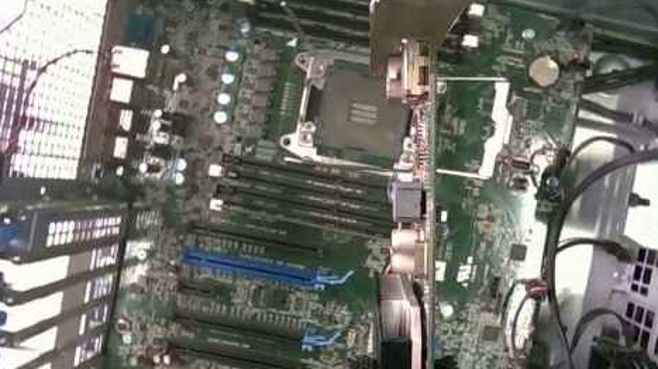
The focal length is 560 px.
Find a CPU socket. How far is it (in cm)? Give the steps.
Pixel: (348, 126)
Endpoints: (345, 165), (361, 57)
Size in the image = √((361 − 345)² + (165 − 57)²) = 109 px
Physical size ≈ 7.4 cm
Distance from the camera = focal length × physical size ÷ size in the image = 560 × 7.4 ÷ 109 = 38.0 cm
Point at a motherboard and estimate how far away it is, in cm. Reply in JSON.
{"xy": [268, 149], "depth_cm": 37.4}
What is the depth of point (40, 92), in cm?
28.3
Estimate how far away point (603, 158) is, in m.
0.384
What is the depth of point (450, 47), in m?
0.370
